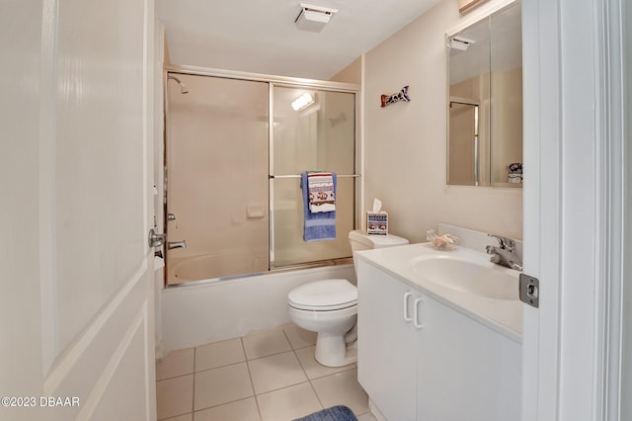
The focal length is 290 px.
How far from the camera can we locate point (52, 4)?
417 millimetres

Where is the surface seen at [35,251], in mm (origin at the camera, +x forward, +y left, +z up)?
(376, 367, -53)

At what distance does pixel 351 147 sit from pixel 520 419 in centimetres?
225

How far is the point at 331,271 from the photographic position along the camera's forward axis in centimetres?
252

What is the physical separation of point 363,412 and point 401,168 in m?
1.51

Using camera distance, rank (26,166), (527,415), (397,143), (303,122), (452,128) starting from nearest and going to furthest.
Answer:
(26,166)
(527,415)
(452,128)
(397,143)
(303,122)

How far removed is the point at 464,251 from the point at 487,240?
0.12m

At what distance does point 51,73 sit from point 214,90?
8.36ft

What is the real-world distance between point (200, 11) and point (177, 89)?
726mm

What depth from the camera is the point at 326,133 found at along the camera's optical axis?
8.90 ft

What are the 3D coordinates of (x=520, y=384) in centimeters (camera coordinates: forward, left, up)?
(72, -51, -43)

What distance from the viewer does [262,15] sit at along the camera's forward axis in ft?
6.21

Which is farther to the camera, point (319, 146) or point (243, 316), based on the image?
point (319, 146)

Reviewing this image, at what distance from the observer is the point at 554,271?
1.77 feet

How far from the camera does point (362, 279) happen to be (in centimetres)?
144

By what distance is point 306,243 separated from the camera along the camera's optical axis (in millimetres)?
2664

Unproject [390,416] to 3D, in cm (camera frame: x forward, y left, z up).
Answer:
(127, -33, -91)

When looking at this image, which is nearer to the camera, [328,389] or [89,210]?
[89,210]

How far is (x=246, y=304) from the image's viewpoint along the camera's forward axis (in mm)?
2264

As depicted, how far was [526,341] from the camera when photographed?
2.02 feet

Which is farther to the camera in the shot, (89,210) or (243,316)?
(243,316)

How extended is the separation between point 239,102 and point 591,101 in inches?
109

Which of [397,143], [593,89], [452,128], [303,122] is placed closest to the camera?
[593,89]
